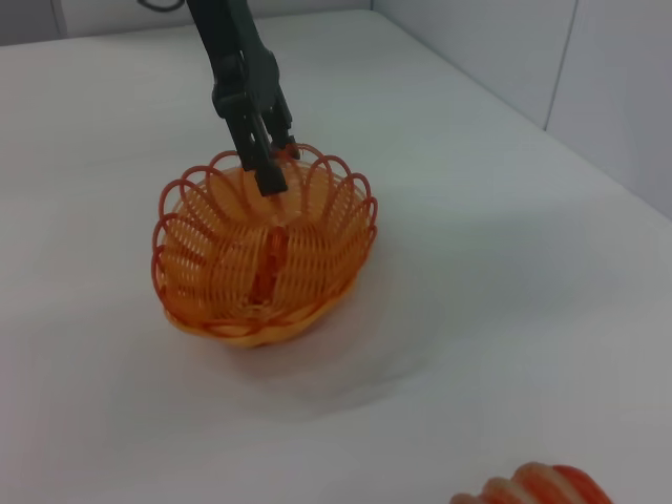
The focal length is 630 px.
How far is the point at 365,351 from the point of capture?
0.368 m

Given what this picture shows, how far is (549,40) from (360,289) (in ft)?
1.025

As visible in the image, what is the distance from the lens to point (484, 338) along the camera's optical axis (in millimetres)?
380

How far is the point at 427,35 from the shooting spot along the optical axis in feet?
2.489

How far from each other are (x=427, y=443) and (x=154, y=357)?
0.519ft

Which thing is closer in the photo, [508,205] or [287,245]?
[287,245]

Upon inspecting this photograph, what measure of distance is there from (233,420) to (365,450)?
6.9 cm

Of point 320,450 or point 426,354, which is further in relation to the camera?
point 426,354

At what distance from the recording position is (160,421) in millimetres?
326

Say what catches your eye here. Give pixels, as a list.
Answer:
- basket (264, 264)

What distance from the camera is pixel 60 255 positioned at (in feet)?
1.415

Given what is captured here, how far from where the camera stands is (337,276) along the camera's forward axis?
389 millimetres

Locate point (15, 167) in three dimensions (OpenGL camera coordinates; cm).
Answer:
(-26.5, 7.0, -52.1)

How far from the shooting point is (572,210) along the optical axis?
495mm

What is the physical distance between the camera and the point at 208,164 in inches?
20.42

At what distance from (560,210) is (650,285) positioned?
95 mm

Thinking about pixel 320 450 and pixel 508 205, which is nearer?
pixel 320 450

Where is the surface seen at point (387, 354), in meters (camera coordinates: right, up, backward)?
(0.026, -0.058, -0.367)
